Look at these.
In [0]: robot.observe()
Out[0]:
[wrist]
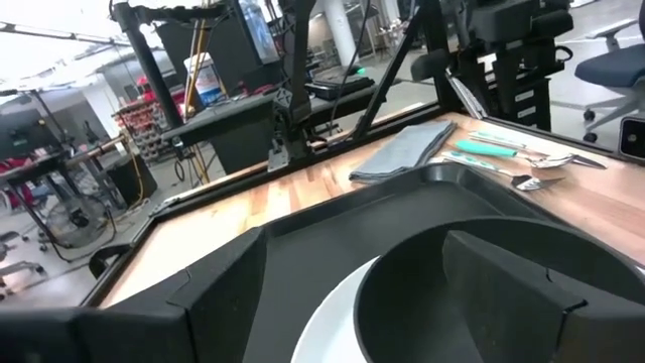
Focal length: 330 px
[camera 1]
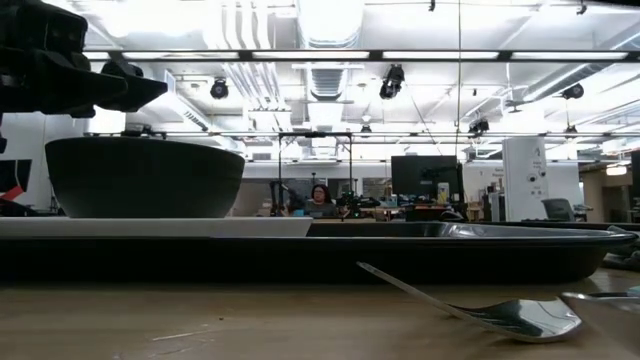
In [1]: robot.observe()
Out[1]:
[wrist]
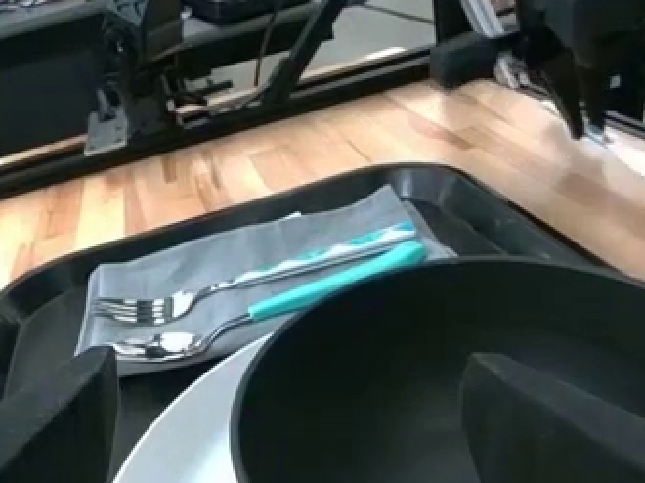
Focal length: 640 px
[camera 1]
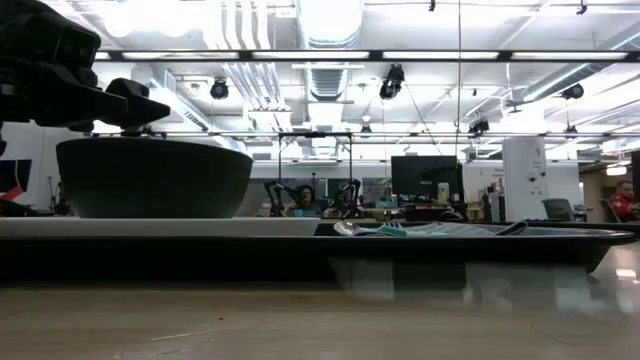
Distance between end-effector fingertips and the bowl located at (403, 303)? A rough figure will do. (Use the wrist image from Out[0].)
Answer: Distance from the fingertips to the bowl located at (403, 303): 16 centimeters.
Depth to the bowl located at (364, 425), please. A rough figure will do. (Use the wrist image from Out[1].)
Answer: Looking through the camera, the bowl located at (364, 425) is about 25 centimeters away.
